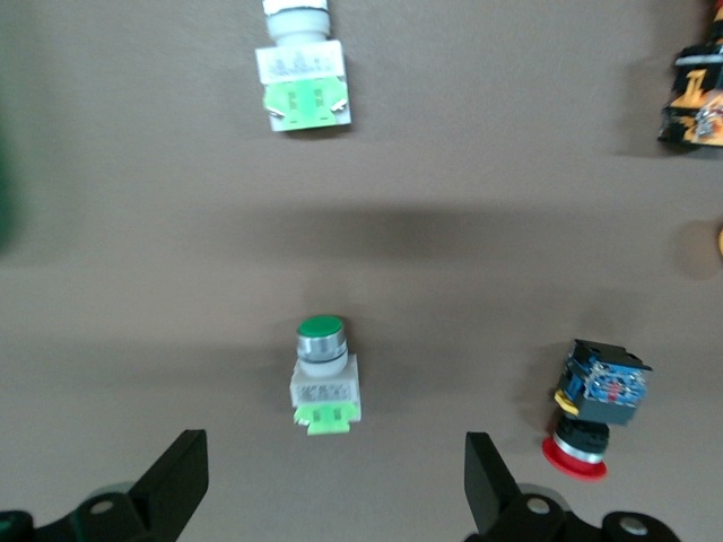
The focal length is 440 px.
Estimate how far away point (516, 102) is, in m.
0.219
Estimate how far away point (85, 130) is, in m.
0.218
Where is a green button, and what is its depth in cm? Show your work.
Position in the image: (320, 326)
Opposite edges: (301, 326), (341, 326)
Size in pixels = 341 − 301 = 40 px
Real size ≈ 2.3 cm
Depth = focal length × real size / size in pixels = 440 × 2.3 / 40 = 25.3 cm
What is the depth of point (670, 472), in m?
0.304
